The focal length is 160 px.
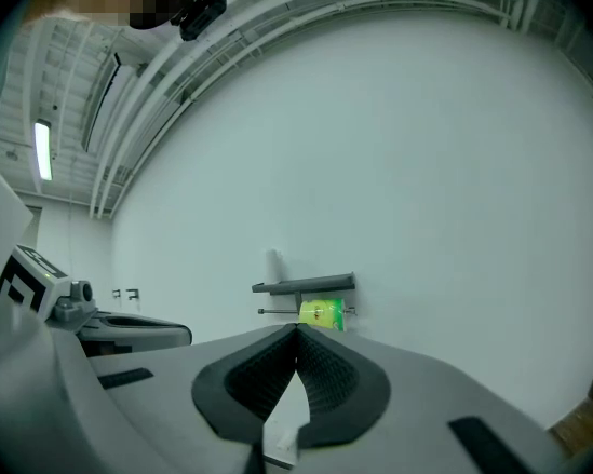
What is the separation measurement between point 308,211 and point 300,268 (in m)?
0.185

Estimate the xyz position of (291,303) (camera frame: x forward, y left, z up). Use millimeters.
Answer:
(515, 18, -221)

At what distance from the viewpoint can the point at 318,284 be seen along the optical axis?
1.272ft

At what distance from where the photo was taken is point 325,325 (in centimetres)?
34.7

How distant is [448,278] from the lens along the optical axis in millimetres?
332

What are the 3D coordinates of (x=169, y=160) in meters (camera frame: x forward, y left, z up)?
(1.090, 1.062, 0.642)

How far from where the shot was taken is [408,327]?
36.2 centimetres

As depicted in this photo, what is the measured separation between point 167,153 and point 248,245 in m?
1.328

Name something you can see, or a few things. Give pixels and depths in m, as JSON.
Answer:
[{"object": "green roll", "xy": [322, 312], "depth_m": 0.362}]

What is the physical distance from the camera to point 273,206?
0.579m

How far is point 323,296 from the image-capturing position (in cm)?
47.3

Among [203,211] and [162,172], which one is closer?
[203,211]

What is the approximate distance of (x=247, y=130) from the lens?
0.699 meters

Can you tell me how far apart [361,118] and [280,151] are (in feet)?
1.064

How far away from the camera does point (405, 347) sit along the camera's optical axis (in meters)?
0.356

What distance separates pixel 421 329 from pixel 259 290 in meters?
0.474

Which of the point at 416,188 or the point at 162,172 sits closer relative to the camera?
the point at 416,188

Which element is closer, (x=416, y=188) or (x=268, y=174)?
(x=416, y=188)
